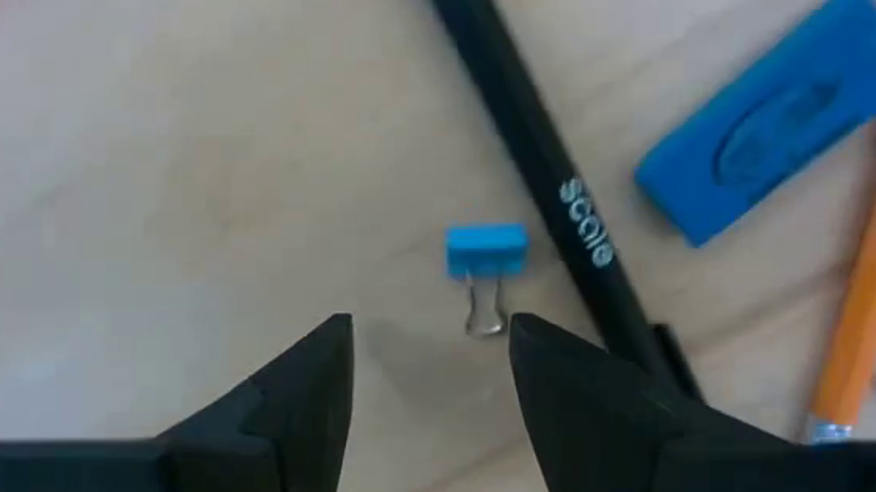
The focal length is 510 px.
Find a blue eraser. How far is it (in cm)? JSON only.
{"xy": [760, 117], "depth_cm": 9.3}
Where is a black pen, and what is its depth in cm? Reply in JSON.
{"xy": [541, 195], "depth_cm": 10.1}
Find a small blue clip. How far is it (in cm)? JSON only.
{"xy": [485, 271], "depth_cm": 10.8}
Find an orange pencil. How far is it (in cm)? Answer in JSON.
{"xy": [854, 337], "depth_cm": 10.6}
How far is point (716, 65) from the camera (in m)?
0.096
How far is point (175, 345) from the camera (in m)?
0.120
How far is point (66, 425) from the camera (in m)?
0.129
